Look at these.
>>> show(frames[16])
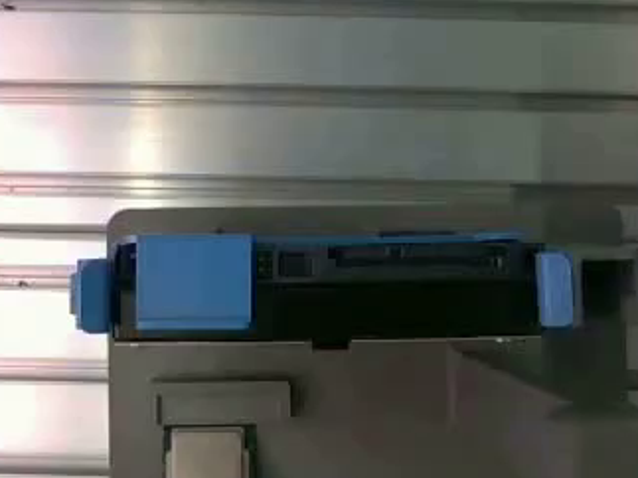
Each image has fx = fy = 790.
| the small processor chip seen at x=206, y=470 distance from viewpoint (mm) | 315 |
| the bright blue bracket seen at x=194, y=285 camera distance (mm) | 176 |
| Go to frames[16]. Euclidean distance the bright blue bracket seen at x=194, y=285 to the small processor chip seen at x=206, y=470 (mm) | 164 |
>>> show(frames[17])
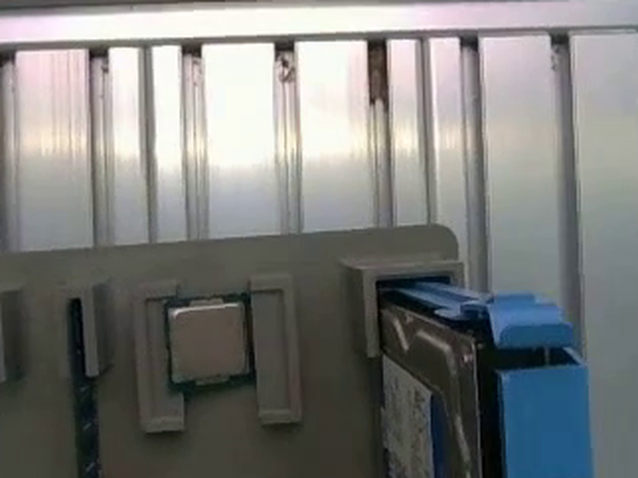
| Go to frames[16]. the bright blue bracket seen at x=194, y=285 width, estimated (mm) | 27 |
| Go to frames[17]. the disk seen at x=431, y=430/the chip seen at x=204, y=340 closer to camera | disk |
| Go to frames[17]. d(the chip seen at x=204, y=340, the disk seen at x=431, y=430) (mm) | 119 |
